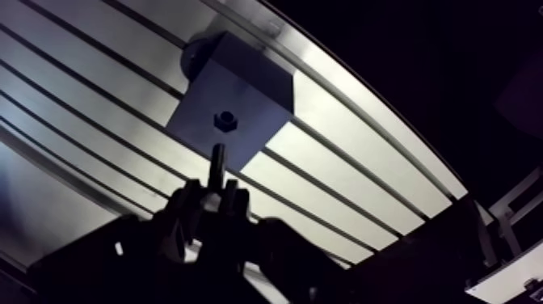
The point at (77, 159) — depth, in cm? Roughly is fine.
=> Depth: 37 centimeters.
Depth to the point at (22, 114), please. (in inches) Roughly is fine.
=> 13 inches.
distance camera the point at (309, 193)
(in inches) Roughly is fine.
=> The camera is 15 inches from the point at (309, 193).
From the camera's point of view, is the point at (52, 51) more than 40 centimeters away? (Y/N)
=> N
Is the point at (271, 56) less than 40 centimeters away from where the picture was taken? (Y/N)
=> Y
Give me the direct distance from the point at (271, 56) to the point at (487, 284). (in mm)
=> approx 1271 millimeters
